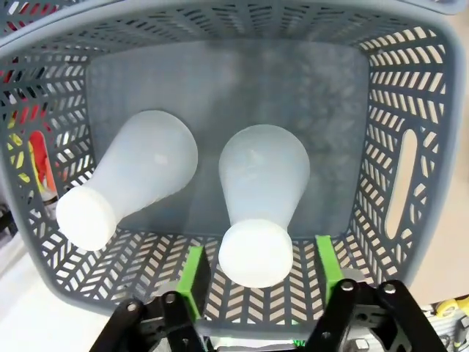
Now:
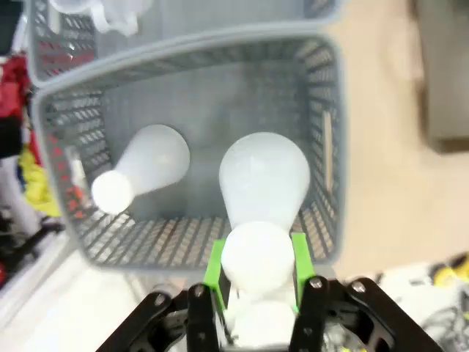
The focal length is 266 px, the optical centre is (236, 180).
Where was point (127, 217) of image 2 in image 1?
hidden
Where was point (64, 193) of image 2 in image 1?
[20, 200]
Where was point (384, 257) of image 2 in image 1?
hidden
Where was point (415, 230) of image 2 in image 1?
[442, 268]
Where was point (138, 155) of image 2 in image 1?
[127, 156]
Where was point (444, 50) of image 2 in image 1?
out of view
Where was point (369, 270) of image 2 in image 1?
hidden
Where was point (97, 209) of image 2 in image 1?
hidden
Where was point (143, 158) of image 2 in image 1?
[134, 163]
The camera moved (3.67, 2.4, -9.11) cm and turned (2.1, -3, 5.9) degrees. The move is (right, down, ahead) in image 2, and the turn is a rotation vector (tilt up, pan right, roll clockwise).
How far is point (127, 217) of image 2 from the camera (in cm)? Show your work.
Match in image 1: hidden, so can't triangulate
Depth ≈ 39.2 cm
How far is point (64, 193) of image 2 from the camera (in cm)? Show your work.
Match in image 1: (20, 200)
Lens distortion: too large to triangulate
Depth ≈ 26.7 cm
